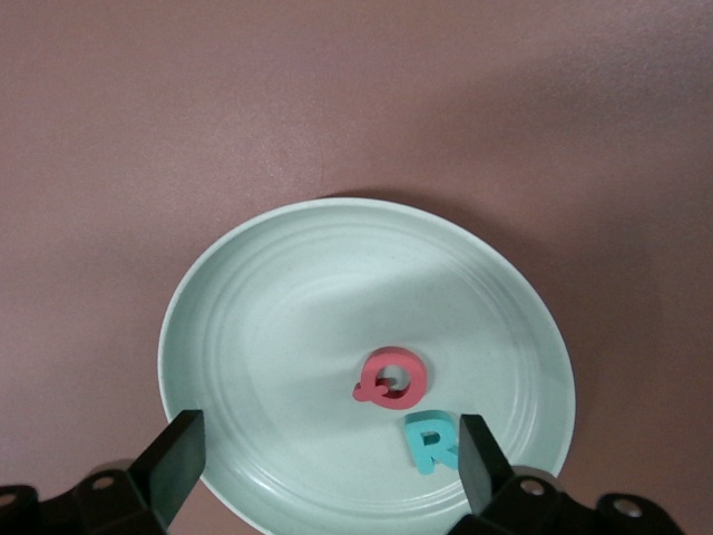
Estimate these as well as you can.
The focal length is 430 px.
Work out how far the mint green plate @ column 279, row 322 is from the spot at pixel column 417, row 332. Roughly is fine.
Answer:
I'd say 7 cm.
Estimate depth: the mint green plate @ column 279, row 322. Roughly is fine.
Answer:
It's roughly 23 cm from the lens.
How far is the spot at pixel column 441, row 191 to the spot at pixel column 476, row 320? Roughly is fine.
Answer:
They're about 6 cm apart.
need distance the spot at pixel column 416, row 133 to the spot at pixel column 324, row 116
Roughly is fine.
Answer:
It comes to 4 cm.
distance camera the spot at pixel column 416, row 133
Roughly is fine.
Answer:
That's 19 cm.
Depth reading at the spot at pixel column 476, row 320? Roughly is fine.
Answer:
That's 21 cm.
